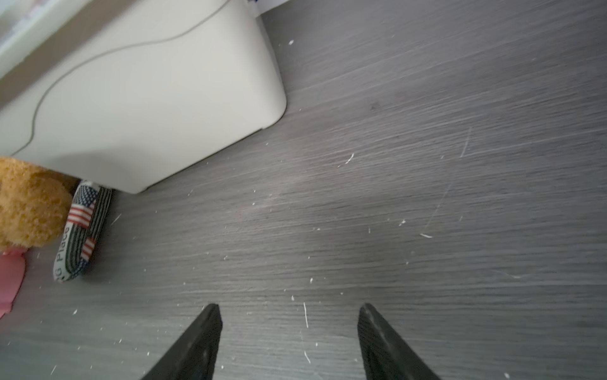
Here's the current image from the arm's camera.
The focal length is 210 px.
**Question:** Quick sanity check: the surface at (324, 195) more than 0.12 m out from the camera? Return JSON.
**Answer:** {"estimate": true}

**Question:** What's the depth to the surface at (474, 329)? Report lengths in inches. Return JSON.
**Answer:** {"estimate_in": 5.2}

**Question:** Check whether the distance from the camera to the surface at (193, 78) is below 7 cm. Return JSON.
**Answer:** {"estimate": false}

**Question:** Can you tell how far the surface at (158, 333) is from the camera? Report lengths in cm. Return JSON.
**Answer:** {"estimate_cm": 21.9}

